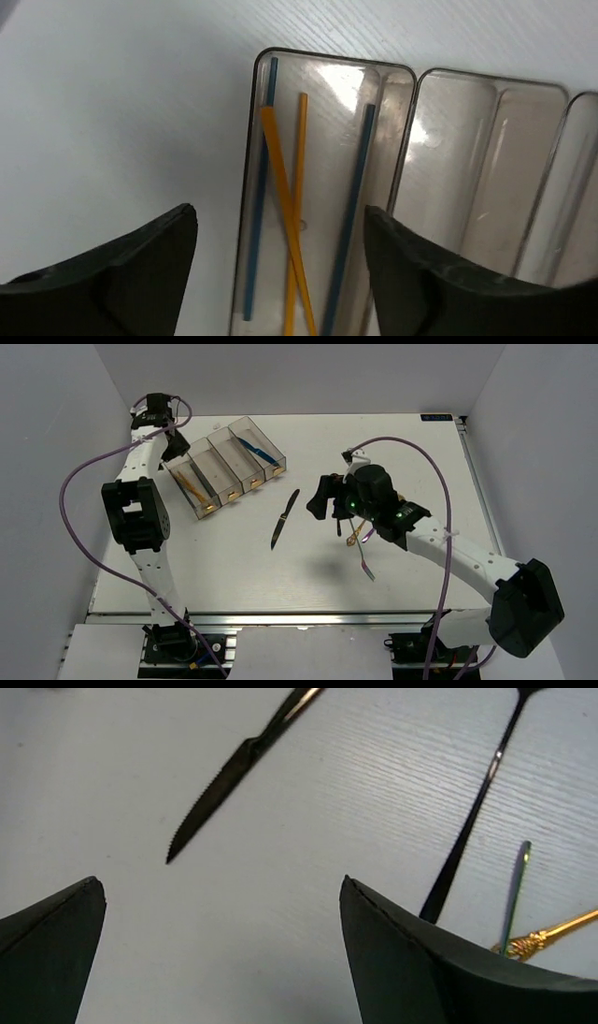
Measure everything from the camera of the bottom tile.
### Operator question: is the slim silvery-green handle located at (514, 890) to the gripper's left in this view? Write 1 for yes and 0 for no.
0

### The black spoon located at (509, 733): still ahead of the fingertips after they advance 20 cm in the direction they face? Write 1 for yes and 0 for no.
0

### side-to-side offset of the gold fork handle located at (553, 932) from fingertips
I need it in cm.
Right: 18.2 cm.

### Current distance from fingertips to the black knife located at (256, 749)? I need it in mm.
About 202 mm.

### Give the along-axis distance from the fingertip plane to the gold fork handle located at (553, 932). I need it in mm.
About 33 mm.

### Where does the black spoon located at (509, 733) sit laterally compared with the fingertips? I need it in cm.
Right: 16.8 cm.

